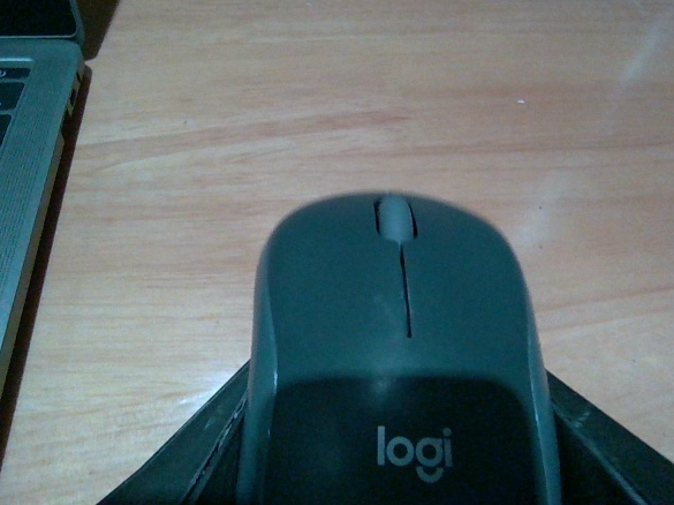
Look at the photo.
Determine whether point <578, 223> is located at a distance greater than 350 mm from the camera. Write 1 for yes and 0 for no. 0
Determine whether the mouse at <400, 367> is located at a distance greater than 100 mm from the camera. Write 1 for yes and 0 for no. 0
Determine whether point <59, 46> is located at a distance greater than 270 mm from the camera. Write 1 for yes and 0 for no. 0
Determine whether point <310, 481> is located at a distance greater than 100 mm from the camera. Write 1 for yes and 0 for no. 0
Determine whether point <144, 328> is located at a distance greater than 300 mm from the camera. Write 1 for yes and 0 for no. 0
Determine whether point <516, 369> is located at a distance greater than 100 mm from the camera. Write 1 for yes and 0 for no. 0
